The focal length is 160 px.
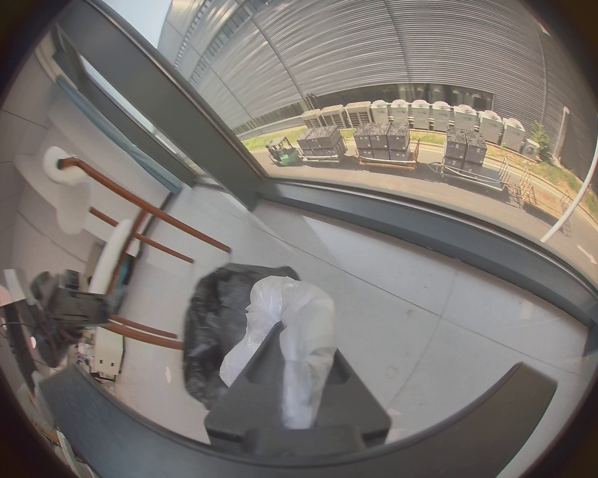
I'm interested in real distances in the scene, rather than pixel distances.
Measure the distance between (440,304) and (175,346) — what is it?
2.380 ft

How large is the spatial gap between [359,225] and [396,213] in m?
0.112

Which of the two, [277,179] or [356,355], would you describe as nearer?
[356,355]

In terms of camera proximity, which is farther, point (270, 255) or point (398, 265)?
point (270, 255)

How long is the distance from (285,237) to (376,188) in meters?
0.339

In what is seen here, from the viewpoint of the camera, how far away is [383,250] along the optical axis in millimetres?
392

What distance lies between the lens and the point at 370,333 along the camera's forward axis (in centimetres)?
31.6

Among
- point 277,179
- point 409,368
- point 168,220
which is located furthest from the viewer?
point 277,179

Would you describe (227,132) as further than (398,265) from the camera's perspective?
Yes

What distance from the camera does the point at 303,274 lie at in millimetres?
474

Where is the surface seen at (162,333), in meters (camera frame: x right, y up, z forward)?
(-0.659, -0.457, 0.580)

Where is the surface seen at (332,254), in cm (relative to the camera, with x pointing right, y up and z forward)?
(9.9, -4.2, 46.0)

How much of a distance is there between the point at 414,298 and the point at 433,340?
103mm

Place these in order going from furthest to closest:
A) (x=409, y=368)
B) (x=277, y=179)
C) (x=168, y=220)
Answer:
(x=277, y=179) > (x=168, y=220) > (x=409, y=368)

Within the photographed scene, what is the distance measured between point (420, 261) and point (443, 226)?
9.9 cm

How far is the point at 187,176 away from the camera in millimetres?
1606

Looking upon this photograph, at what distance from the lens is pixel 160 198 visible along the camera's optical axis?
213.8cm

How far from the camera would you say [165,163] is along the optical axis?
1.389 m

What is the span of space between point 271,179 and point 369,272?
565mm

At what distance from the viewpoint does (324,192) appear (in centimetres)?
51.1

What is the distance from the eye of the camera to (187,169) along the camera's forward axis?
1.571 m

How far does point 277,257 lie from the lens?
55.1 cm

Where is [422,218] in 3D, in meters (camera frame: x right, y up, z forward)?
(0.296, 0.050, 0.324)
